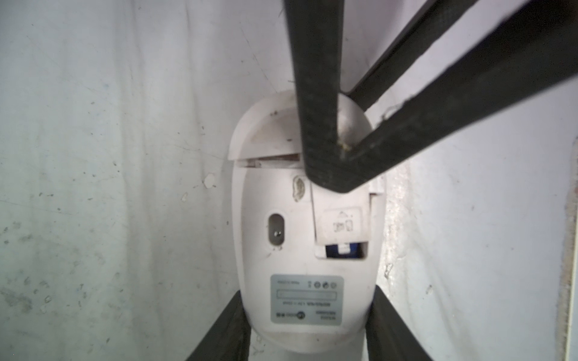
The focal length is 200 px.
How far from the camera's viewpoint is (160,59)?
107 mm

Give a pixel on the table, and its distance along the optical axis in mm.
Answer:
(93,156), 104 mm

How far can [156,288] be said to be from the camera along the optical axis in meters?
0.099

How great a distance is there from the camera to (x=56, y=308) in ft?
0.324

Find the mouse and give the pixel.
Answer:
(293, 259)

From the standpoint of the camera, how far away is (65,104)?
0.107 metres

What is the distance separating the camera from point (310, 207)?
2.43 inches

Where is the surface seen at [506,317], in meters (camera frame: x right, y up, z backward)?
(0.097, -0.059, -0.093)

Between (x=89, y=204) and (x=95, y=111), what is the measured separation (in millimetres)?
45

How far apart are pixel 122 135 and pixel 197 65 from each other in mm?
52

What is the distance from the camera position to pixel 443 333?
0.308ft

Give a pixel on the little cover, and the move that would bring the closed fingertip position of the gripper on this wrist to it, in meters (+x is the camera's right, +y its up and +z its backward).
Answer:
[341, 222], offset (0.013, 0.039, 0.035)

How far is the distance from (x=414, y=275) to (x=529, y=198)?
65 millimetres

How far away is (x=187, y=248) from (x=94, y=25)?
0.407ft

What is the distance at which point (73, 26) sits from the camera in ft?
0.361

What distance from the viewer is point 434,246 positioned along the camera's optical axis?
96 mm

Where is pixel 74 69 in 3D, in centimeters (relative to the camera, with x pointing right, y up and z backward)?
(-11.9, 5.6, -10.8)
